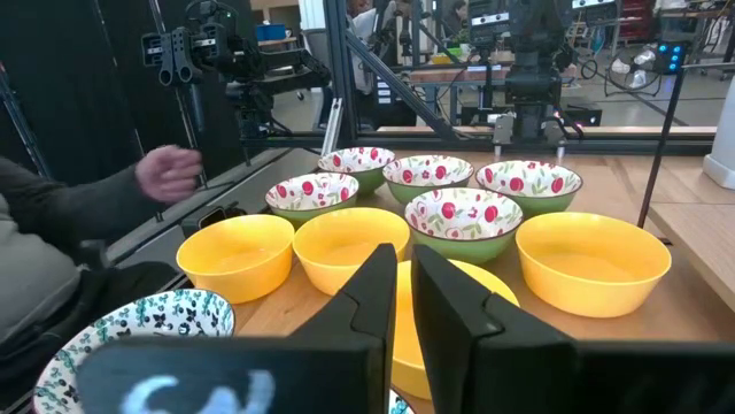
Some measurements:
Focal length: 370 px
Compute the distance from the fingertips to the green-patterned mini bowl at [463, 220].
33.9 cm
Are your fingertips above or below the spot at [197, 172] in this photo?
below
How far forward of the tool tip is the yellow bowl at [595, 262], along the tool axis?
22.8 cm
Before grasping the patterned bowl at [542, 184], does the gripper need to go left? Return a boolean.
false
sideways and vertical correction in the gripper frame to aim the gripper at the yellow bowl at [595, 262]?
22.0 cm to the right, 12.8 cm down
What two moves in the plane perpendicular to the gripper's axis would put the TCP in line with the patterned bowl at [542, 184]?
22.4 cm to the right, 9.0 cm down
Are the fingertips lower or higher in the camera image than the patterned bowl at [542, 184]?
lower
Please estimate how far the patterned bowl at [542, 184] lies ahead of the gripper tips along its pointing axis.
36.9 cm
